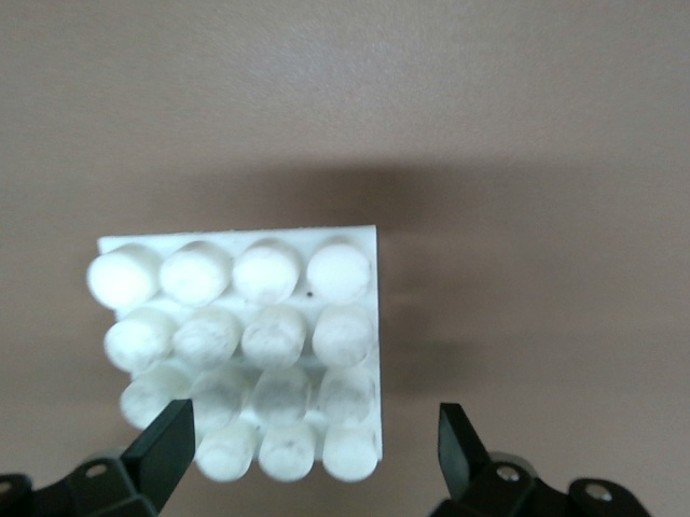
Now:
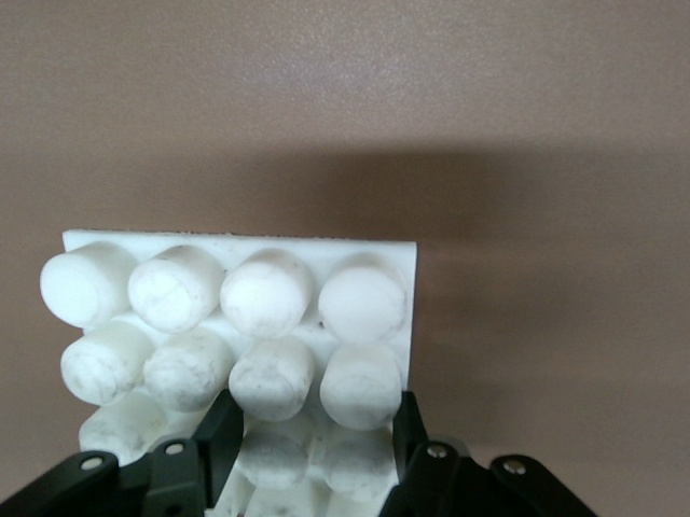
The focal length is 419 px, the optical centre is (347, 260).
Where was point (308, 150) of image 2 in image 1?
[301, 157]
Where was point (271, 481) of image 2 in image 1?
[279, 420]
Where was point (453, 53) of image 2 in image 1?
[405, 84]
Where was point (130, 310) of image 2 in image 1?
[161, 294]
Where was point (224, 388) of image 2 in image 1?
[236, 349]
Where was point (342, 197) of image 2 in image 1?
[328, 192]
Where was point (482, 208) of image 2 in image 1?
[432, 195]
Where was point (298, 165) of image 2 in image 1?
[293, 168]
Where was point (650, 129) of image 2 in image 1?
[543, 135]
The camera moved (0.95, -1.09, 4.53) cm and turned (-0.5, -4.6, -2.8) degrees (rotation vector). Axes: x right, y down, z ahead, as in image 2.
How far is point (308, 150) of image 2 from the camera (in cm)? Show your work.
In image 1: (301, 157)
Lens distortion: small
With the camera's turn undone = (301, 157) rotated by (0.5, 4.6, 2.8) degrees = (340, 152)
Shift in x = 340 - 308 = 32 px
Pixels from centre = 340 - 347 = -7 px
Depth = (focal length * move right - pixels from centre * move ahead) / shift = (419 * 0.95 - (-7) * 4.53) / 32 = (398.05 - (-31.71)) / 32 = 429.76 / 32 = 13.4 cm
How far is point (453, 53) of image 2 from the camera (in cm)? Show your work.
In image 1: (405, 84)
Lens distortion: small
With the camera's turn undone = (405, 84) rotated by (0.5, 4.6, 2.8) degrees = (449, 81)
Shift in y = 81 - 53 = 28 px
Pixels from centre = 81 - 260 = -179 px
Depth = (focal length * move down - pixels from centre * move ahead) / shift = (419 * (-1.09) - (-179) * 4.53) / 28 = (-456.71 - (-810.87)) / 28 = 354.16 / 28 = 12.6 cm
